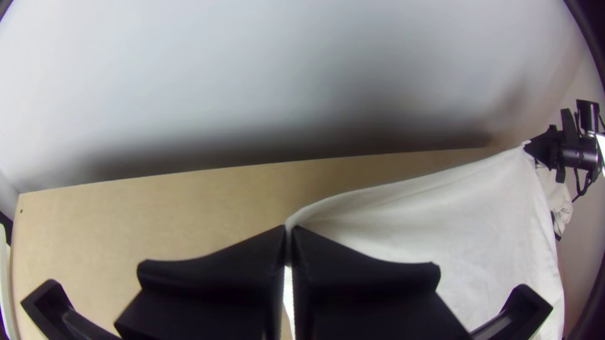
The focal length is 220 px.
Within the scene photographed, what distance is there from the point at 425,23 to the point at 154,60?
1.124ft

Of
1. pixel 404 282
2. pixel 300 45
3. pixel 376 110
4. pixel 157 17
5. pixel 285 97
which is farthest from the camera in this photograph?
pixel 376 110

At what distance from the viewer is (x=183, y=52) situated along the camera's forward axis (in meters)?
0.19

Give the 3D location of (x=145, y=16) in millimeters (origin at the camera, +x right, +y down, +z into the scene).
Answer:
(-142, -159, 138)

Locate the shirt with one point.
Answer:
(441, 233)

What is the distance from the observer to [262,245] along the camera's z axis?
7.4cm

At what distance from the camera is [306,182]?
0.19 metres

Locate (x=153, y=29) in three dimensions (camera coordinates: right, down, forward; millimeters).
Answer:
(-138, -149, 154)

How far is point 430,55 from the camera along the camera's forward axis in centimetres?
24.2

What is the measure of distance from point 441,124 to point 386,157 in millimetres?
312

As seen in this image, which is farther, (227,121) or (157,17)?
(227,121)

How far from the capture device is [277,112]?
0.959ft

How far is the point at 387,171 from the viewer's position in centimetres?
21.3

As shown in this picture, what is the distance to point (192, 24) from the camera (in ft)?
0.54

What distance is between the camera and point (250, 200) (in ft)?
0.57

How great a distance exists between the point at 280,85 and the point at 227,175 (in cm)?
14.2

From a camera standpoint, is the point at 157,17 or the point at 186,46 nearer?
the point at 157,17

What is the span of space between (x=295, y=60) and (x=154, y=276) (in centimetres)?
25.3
